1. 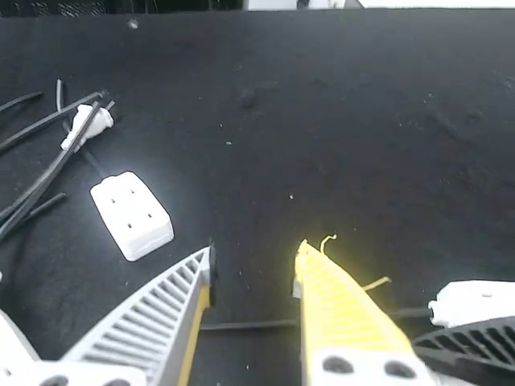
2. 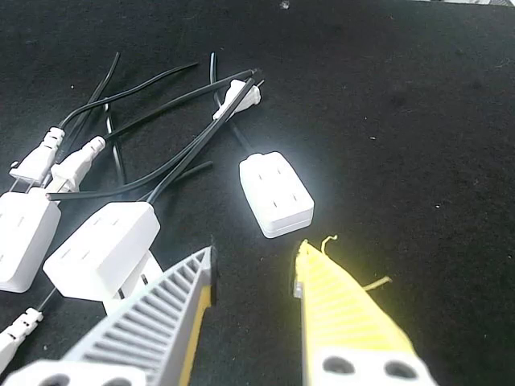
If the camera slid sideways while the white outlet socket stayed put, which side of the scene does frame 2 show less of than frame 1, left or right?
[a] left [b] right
b

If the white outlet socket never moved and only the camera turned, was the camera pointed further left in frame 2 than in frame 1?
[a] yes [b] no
a

